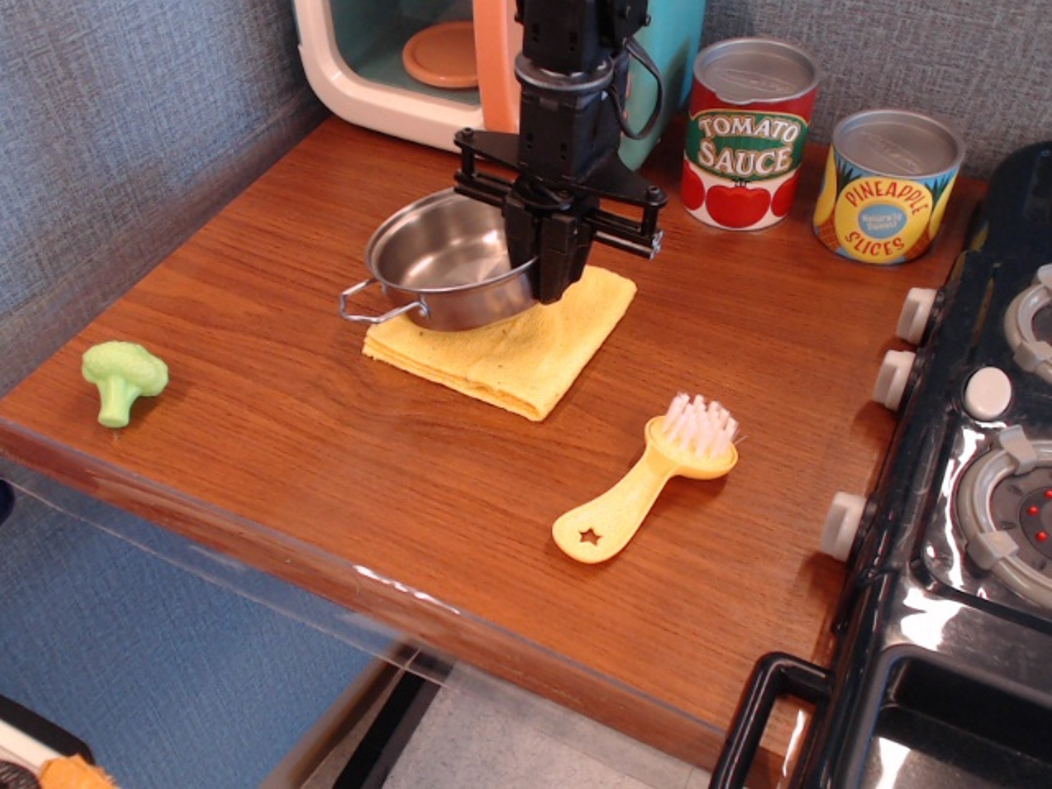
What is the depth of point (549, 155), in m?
0.416
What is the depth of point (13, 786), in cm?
25.6
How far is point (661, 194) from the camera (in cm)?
41.4
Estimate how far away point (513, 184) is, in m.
0.442
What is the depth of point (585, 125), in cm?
40.8
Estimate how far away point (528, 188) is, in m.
0.439
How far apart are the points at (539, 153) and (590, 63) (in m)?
0.045
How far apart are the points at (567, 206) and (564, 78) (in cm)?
6.0
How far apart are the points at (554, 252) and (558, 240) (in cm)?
0.6
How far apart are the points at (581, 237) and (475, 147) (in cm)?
6.1
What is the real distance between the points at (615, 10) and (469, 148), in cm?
9.7
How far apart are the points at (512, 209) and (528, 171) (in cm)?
2.0
